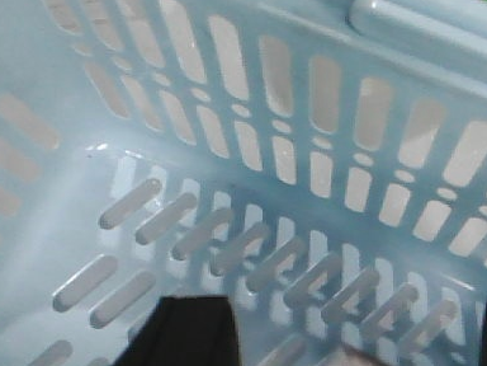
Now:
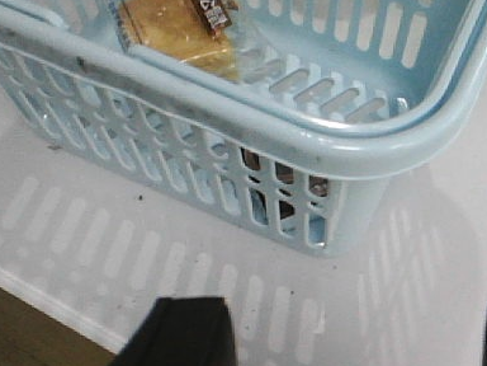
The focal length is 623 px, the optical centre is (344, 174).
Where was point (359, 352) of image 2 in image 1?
out of view
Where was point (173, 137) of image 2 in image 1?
out of view
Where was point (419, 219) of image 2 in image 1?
out of view
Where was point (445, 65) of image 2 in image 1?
out of view
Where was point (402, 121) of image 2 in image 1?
out of view
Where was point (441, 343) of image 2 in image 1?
out of view
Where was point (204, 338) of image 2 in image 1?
on the gripper
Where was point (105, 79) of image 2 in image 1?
out of view
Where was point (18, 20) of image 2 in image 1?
out of view
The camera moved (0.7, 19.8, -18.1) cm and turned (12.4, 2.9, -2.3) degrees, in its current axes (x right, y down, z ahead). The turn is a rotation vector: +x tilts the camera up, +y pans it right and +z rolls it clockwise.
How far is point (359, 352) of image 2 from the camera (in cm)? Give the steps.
Same point in image 1: out of view, so can't triangulate
Depth ≈ 39.3 cm
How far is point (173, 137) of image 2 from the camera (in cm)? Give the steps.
Same point in image 1: out of view, so can't triangulate
Depth ≈ 33.4 cm
